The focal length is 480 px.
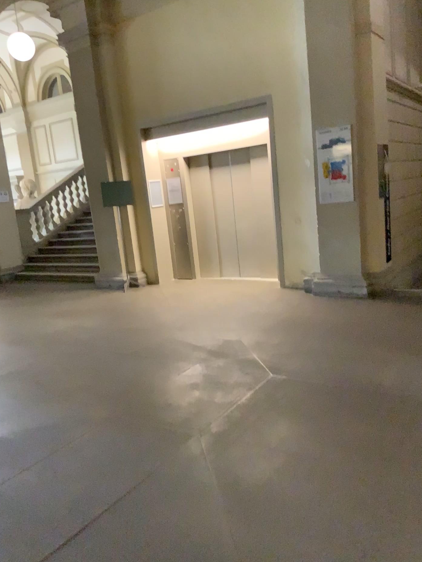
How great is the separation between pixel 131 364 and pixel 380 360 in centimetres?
216

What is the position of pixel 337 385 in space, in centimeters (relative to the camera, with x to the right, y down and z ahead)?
(93, 76, 353)

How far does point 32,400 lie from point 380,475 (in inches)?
105

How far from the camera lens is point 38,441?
10.3 ft

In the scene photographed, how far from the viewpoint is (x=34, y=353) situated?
16.3ft

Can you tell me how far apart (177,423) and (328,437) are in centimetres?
98

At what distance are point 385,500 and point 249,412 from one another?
1.16 meters

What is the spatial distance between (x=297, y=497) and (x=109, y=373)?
7.65 ft

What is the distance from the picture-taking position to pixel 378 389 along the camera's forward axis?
339 centimetres

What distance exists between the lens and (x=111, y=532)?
2.21 metres

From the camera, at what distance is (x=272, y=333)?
4890 mm

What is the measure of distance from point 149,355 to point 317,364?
5.20 ft

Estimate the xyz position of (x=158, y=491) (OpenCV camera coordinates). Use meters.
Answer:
(-0.27, 1.08, 2.48)

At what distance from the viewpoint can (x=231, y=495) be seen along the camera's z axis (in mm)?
2386

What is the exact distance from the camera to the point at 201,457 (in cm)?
275

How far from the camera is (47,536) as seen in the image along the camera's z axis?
7.29 ft

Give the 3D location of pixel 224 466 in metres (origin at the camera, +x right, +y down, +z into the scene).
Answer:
(0.07, 1.01, 2.64)

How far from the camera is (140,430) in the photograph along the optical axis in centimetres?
315
